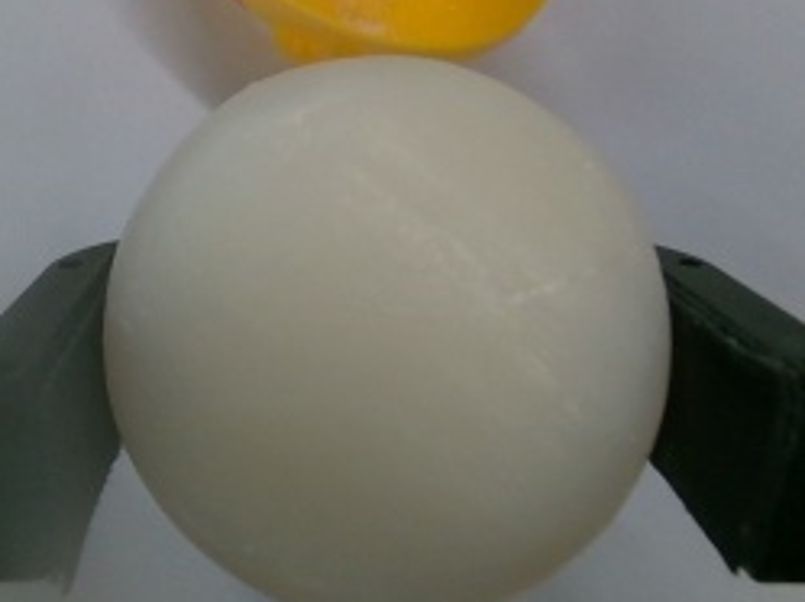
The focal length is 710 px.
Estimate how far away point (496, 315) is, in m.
0.065
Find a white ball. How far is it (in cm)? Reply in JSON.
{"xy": [389, 315], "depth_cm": 6.5}
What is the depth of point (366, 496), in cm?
6.5
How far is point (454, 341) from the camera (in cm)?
6.4
